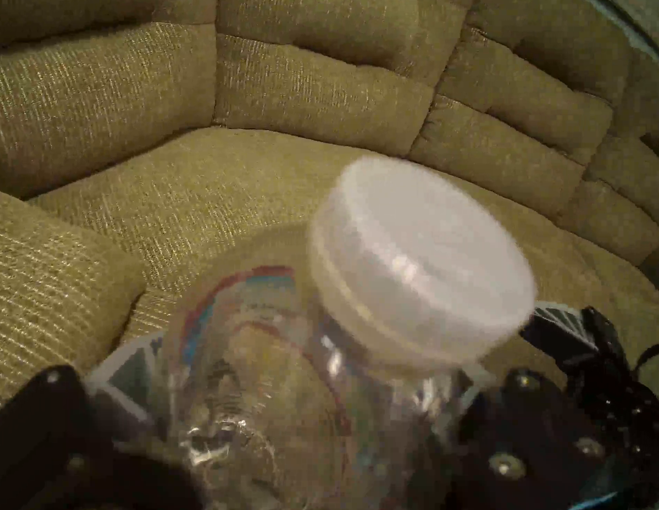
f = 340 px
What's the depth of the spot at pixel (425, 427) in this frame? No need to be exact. I'd estimate 3 in.
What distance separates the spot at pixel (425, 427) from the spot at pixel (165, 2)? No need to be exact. It's about 26 in.
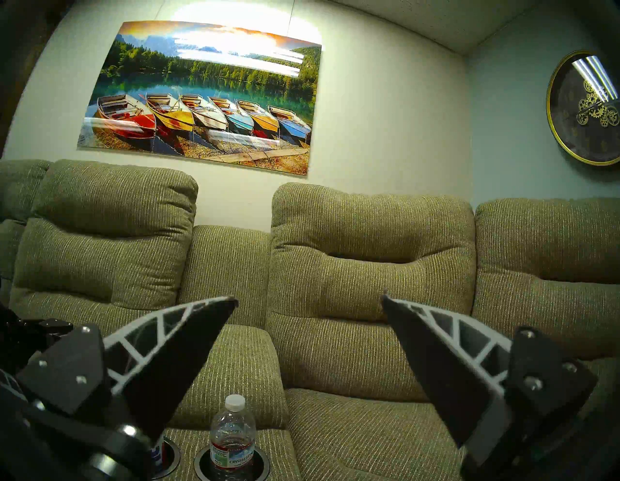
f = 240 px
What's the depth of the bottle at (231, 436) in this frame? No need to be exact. I'd estimate 10 in.
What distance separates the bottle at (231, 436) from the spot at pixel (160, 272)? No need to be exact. It's about 22 in.
